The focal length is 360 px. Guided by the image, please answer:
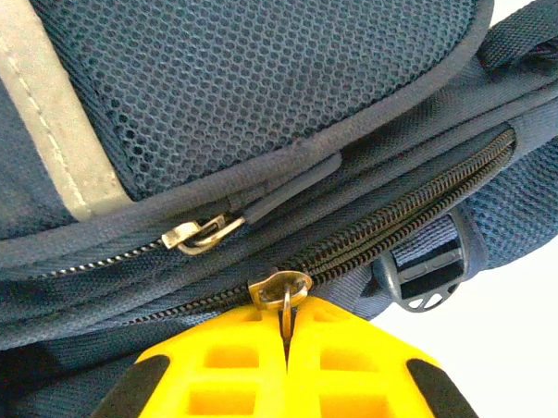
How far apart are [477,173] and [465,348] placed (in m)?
0.19

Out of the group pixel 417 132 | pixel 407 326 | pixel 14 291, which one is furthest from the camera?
pixel 407 326

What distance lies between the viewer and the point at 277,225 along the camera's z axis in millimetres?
83

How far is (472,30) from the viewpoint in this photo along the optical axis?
3.51 inches

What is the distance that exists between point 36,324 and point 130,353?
33mm

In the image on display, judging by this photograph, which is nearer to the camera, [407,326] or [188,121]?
[188,121]

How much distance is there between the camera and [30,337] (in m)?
0.07

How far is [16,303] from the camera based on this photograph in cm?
7.1

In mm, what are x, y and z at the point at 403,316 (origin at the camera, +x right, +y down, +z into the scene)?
(77, 67, 222)

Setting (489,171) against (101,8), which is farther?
(489,171)

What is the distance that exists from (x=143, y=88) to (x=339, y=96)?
0.04 meters

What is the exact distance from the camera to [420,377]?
5.8 centimetres

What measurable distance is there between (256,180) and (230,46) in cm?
2.9

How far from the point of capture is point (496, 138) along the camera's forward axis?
10.6 cm

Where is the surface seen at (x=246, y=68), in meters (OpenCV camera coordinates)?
(-0.007, -0.029, 0.075)

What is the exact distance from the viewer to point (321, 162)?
0.260ft

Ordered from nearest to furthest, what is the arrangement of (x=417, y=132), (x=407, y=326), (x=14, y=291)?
(x=14, y=291) < (x=417, y=132) < (x=407, y=326)

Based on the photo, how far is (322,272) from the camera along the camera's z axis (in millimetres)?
88

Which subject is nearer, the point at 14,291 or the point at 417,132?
the point at 14,291

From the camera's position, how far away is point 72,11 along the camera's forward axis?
0.07 m

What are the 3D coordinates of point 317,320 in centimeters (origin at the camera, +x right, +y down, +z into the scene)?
(0.9, 2.4, 8.0)

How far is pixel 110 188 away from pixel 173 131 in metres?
0.02

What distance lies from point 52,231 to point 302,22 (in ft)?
0.22
